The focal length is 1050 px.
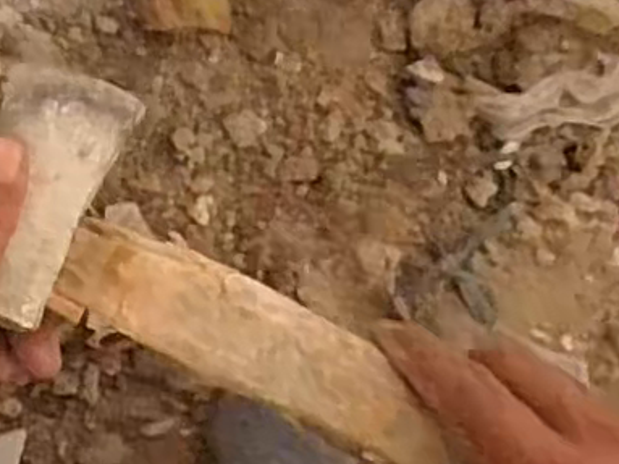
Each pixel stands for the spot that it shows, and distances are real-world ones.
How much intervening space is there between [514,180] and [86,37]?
244 mm

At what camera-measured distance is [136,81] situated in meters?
0.537

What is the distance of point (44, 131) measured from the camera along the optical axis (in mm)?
336

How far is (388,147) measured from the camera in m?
0.566

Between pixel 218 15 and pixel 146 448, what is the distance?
235mm

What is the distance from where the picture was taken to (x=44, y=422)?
0.560 m

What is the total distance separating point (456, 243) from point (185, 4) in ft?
0.636

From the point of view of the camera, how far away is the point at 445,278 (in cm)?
57.6

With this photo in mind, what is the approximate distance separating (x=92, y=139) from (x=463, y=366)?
14.4 cm

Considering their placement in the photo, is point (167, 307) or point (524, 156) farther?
point (524, 156)

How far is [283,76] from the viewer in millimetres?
553

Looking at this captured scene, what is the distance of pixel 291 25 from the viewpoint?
562mm

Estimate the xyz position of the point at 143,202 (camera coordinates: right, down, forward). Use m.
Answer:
(-0.086, -0.015, 0.537)

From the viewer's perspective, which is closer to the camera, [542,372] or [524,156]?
[542,372]

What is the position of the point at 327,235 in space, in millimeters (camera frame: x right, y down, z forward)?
(9, 1, 570)

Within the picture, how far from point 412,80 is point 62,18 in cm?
19.1

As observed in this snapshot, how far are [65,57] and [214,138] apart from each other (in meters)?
0.089

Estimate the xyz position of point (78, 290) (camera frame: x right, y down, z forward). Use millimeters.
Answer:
(-76, 19, 342)

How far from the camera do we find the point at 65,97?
34.0 centimetres

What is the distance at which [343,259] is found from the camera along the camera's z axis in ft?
1.870
